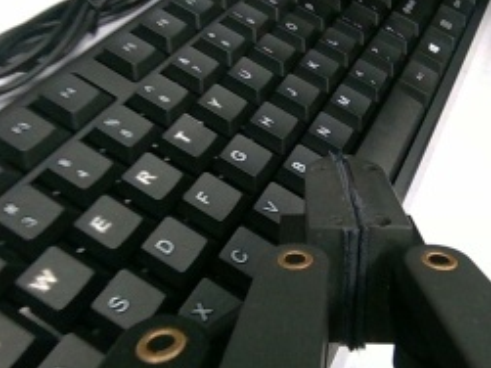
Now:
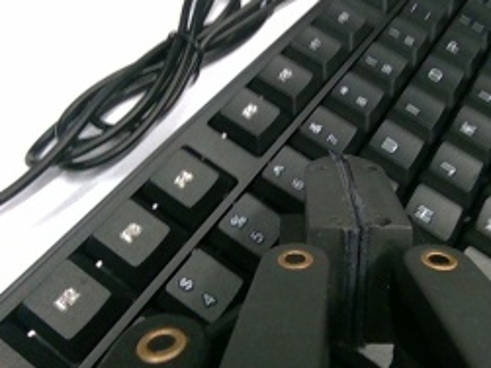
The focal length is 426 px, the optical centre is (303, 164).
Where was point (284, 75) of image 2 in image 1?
[162, 22]
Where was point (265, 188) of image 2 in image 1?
[138, 102]
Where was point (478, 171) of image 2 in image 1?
[317, 93]
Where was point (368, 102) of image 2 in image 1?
[231, 44]
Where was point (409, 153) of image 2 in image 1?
[261, 80]
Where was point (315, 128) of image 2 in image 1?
[184, 60]
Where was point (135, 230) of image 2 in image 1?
[25, 127]
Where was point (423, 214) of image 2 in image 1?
[267, 121]
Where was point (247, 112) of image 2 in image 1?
[127, 48]
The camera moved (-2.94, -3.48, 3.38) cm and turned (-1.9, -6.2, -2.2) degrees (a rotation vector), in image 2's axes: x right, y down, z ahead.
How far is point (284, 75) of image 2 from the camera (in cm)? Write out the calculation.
In image 1: (162, 22)
Lens distortion: small
With the camera's turn undone = (162, 22) rotated by (1.9, 6.2, 2.2) degrees = (216, 6)
Parallax in y = 6 − 75 = -69 px
Pixels from centre = 6 − 164 = -158 px
Depth = (focal length × move down − pixels from centre × move ahead) / parallax = (426 × (-3.48) − (-158) × 3.38) / (-69) = (-1482.48 − (-534.04)) / (-69) = -948.44 / (-69) = 13.7 cm
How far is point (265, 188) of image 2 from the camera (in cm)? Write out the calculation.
In image 1: (138, 102)
Lens distortion: small
With the camera's turn undone = (138, 102) rotated by (1.9, 6.2, 2.2) degrees = (191, 85)
Parallax in y = 85 − 188 = -103 px
Pixels from centre = 85 − 164 = -79 px
Depth = (focal length × move down − pixels from centre × move ahead) / parallax = (426 × (-3.48) − (-79) × 3.38) / (-103) = (-1482.48 − (-267.02)) / (-103) = -1215.46 / (-103) = 11.8 cm
